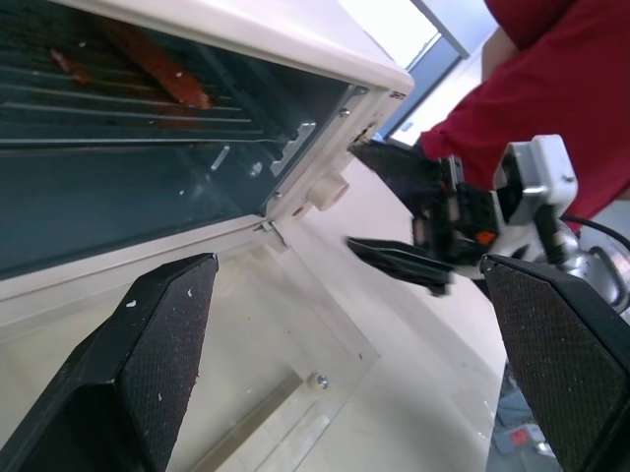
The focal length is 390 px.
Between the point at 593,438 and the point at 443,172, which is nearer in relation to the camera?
the point at 593,438

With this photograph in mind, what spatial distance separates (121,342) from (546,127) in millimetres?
725

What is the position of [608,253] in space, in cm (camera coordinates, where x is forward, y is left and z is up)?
(29.8, -23.0, -1.2)

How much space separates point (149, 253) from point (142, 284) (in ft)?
0.57

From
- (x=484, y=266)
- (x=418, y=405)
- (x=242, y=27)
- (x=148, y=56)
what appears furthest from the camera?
(x=418, y=405)

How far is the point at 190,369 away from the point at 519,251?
0.27 metres

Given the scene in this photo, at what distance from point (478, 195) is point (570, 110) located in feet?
1.55

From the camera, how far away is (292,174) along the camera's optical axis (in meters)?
0.32

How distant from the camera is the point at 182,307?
0.264 feet

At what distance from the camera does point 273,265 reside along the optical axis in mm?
359

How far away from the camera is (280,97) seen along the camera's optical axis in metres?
0.30

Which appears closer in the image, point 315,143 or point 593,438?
point 593,438

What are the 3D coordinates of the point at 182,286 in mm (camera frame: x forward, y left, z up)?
(81, 28, -10)

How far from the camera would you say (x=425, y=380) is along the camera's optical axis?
0.39 meters

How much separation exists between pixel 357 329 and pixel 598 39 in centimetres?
57.0

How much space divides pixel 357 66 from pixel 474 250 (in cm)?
14.4

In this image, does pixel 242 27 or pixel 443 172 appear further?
pixel 443 172

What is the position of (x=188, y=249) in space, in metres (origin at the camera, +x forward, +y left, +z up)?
(0.267, 0.086, -0.008)

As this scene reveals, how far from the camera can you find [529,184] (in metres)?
0.23

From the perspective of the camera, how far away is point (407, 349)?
0.41 m

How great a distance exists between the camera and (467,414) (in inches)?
15.79

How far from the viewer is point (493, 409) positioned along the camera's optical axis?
17.41 inches

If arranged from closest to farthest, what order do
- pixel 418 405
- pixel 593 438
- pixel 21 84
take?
pixel 593 438, pixel 21 84, pixel 418 405
